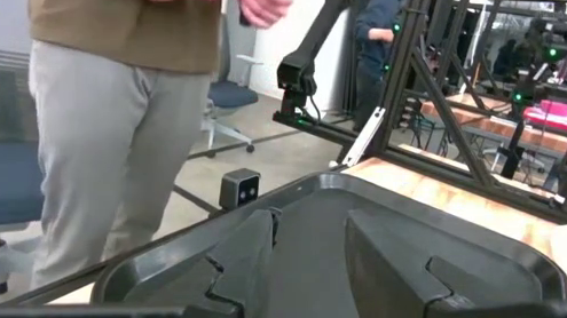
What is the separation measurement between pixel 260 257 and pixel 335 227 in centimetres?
41.4

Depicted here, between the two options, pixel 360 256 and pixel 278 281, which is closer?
pixel 360 256

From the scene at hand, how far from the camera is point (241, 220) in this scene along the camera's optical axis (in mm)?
433

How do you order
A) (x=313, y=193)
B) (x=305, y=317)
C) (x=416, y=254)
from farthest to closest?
(x=313, y=193)
(x=305, y=317)
(x=416, y=254)

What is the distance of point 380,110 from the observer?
2.537ft

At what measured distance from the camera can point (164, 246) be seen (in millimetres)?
353

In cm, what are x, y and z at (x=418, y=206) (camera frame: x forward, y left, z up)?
(54.0, -19.6, -6.9)

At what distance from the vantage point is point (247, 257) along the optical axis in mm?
74

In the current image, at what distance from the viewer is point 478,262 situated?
1.489 feet

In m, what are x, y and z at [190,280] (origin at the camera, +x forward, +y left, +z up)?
(0.065, 0.016, -0.021)

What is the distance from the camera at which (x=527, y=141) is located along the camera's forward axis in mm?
1494

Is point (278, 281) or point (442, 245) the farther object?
point (442, 245)

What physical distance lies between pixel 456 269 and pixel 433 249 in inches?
17.20

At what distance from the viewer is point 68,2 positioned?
600 millimetres

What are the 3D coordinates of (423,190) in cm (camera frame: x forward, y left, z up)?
(66.1, -24.8, -5.6)

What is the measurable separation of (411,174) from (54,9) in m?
0.693

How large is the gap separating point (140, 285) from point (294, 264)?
0.504 ft

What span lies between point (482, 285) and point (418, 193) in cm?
61.8

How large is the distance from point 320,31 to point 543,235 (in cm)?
60.2

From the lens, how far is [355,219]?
9.7 cm

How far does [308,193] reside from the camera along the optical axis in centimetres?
55.1

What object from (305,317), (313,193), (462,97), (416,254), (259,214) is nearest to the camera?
(416,254)

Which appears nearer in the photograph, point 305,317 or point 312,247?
point 305,317
